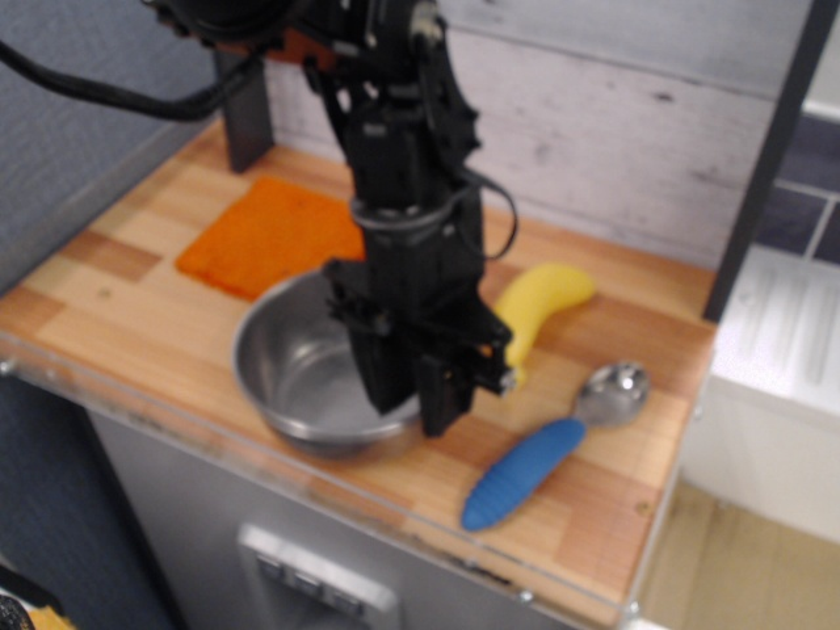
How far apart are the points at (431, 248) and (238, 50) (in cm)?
10.5
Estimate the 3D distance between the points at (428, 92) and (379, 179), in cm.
4.0
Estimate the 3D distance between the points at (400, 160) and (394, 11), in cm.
5.5
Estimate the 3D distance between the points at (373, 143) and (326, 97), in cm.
2.4
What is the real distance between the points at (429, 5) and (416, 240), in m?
0.084
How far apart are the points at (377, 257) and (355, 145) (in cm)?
4.8
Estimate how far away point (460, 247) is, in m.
0.327
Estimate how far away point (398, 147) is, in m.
0.283
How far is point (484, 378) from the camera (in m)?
0.318
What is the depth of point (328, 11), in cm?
22.7
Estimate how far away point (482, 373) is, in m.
0.318
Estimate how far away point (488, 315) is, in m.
0.316
